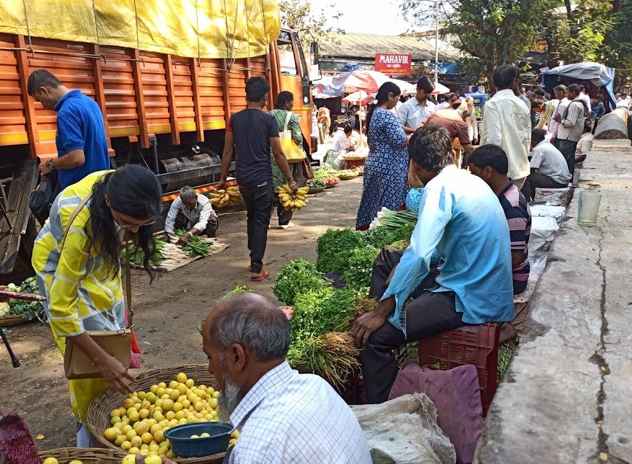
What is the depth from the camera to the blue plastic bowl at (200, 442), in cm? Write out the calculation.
Edge pixels: (163, 436), (233, 430)
True size across the view ≈ 32.4 cm
Apparent size = √((233 - 163)² + (436 - 430)²) = 70 px
Focal length ≈ 570 px
Distance from the camera = focal length · true size / apparent size = 570 · 32.4 / 70 = 263.8 cm
